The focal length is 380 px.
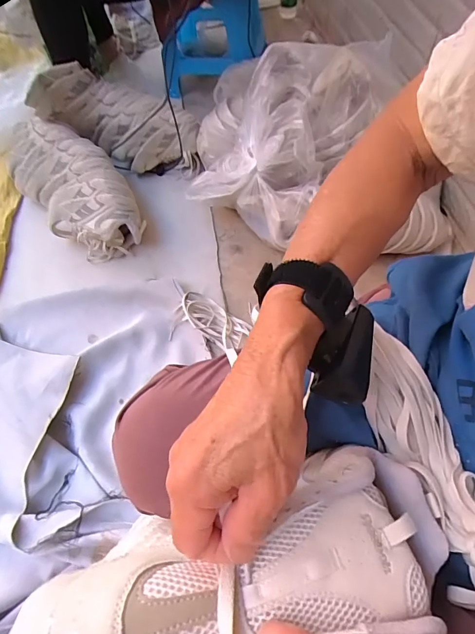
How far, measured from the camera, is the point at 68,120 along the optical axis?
1.037 meters

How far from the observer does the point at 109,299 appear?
0.867 m

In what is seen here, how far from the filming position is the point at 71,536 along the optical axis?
1.917 ft

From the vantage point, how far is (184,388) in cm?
29.3

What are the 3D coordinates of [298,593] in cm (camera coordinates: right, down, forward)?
(3.3, 15.0, 20.7)

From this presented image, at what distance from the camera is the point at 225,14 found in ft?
3.808

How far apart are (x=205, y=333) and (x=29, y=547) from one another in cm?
44.9

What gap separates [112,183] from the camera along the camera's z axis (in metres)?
0.884

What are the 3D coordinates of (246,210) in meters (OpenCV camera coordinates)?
(0.023, -0.252, 0.902)

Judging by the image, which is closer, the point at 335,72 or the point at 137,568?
the point at 137,568

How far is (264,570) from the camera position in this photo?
21.4cm

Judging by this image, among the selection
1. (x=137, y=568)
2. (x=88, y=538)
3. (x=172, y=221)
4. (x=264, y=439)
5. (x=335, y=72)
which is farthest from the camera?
(x=172, y=221)

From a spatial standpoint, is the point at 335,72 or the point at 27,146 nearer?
the point at 335,72

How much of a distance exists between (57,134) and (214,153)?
1.325 ft

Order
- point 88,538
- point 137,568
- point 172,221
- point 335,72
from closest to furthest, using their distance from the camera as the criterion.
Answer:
point 137,568
point 88,538
point 335,72
point 172,221

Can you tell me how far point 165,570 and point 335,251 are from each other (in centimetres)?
20.9

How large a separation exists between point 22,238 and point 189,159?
0.505 meters

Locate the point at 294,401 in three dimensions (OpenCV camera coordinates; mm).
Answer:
(29, 43, 193)

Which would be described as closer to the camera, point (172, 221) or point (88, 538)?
point (88, 538)

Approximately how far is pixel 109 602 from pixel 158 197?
96.3 centimetres

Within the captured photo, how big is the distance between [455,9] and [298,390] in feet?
3.237

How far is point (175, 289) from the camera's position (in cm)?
83.7

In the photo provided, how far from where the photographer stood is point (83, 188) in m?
0.892
